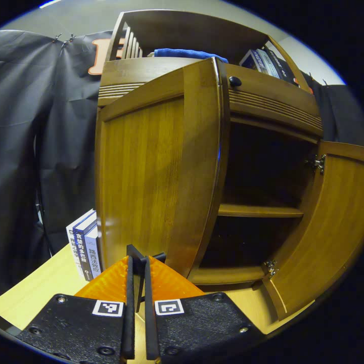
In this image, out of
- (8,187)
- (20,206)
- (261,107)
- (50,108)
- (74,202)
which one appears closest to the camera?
(261,107)

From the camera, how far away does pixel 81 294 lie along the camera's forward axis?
0.195 feet

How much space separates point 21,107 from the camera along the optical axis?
0.306 meters

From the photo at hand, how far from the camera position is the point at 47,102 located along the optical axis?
0.421 m

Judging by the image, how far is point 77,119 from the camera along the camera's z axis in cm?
53.7

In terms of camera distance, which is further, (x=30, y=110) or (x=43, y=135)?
(x=43, y=135)

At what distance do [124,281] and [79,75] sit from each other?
0.889 metres

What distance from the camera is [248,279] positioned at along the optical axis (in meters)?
0.411

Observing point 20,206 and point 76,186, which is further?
point 76,186

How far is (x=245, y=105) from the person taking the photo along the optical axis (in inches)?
10.60

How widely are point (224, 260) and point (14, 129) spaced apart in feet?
3.065

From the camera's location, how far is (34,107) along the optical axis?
0.361 meters

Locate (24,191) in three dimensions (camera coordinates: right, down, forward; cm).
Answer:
(-60.0, 4.2, 40.3)

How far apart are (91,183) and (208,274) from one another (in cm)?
64.0

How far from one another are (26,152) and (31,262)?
25.06 inches

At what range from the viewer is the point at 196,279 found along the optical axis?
16.14 inches

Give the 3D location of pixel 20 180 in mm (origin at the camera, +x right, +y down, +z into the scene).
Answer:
(-581, -10, 370)
